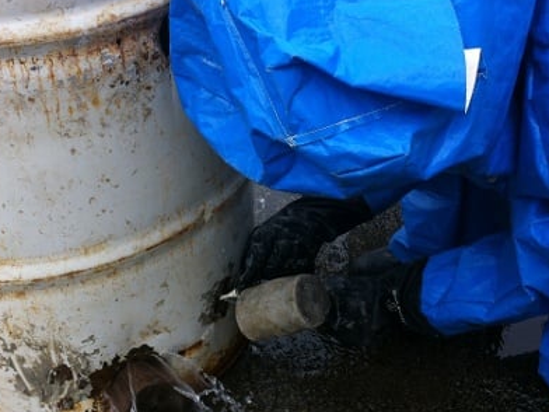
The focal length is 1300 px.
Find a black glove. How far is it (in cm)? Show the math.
Pixel: (297, 237)
Edge pixels: (235, 280), (363, 199)
Apparent size = √((363 − 235)² + (280 − 199)²) = 151 px
Actual size ≈ 23.0 cm
Depth = focal length × actual size / apparent size = 1300 × 23.0 / 151 = 198.0 cm
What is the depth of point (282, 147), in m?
1.469
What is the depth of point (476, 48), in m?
1.434
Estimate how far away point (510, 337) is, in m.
2.008
